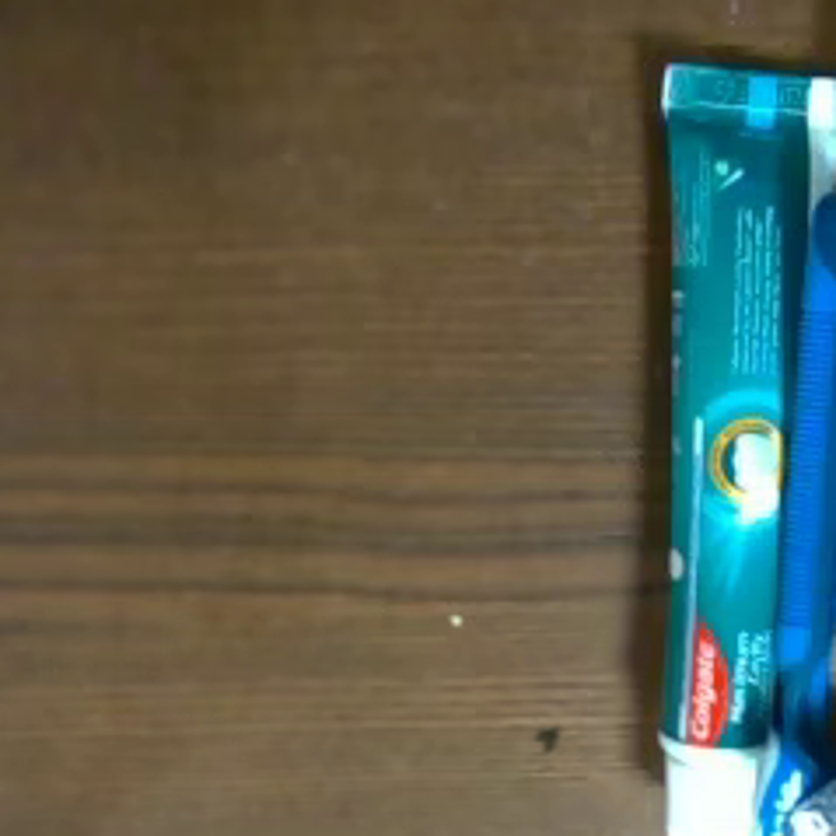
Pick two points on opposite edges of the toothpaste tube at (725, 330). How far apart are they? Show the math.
Actual size ≈ 13.8 cm
Edge pixels: (668, 801), (757, 72)
Size in the image = √((757 − 668)² + (801 − 72)²) = 734 px
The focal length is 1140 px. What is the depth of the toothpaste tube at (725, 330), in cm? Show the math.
Distance from the camera = focal length × actual size / size in the image = 1140 × 13.8 / 734 = 21.4 cm
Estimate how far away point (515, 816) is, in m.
0.242
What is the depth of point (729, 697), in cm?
21.4
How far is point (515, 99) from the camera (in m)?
0.210
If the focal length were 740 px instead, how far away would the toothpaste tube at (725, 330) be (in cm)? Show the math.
Distance from the camera = focal length × actual size / size in the image = 740 × 13.8 / 734 = 13.9 cm
